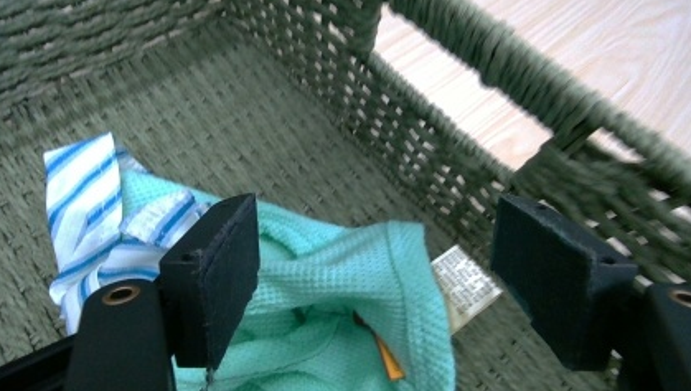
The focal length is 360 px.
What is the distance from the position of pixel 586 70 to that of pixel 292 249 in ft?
0.867

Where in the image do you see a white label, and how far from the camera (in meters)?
(465, 286), 0.187 meters

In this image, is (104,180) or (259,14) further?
(259,14)

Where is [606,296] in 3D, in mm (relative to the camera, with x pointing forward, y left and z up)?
(66, -48, -19)

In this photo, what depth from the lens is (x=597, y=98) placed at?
9.8 centimetres

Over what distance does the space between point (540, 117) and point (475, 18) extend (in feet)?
0.120

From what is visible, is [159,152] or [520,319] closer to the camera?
[520,319]

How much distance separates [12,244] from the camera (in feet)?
0.598

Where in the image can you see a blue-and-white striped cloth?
[89,220]

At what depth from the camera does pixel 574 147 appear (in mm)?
110

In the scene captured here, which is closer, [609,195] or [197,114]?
[609,195]

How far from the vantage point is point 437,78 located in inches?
10.21

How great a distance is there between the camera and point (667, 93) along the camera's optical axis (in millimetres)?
270

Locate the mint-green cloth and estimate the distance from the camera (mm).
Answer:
(325, 310), 168 mm

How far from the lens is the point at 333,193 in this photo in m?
0.207

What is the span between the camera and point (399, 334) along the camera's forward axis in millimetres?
141

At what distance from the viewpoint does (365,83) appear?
18.1 centimetres

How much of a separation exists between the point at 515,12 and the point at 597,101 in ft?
0.822

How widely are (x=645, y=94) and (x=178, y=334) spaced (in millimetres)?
342

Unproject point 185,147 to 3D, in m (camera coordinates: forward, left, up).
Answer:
(0.214, 0.096, 0.029)
